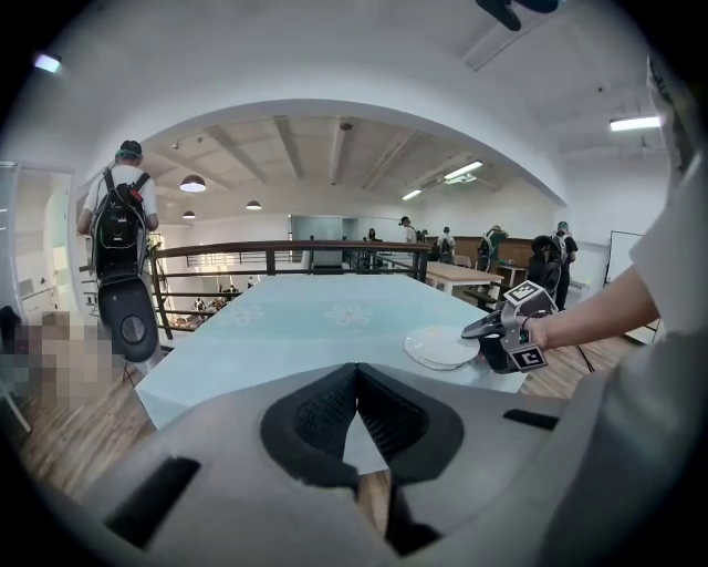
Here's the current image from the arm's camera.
Out of the plates seen at (440, 347) and the spot at (451, 213), which one is the farther away? Tell me briefly.
The spot at (451, 213) is farther.

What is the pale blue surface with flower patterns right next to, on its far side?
A dark railing

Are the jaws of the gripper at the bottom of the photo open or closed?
The jaws look closed at their tips, with a gap between them nearer the base.

closest to cam between the spot at (475, 188) and the spot at (333, 259)? Tell me briefly.
Going with the spot at (475, 188).

Estimate the distance from the camera to the spot at (412, 349). A rough figure will do. Tell me briefly.
It's 0.3 m away.

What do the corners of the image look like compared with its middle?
Dark, almost black

Depth to the spot at (456, 325), please. A rough figure will do. Tell me briefly.
0.5 m, roughly.

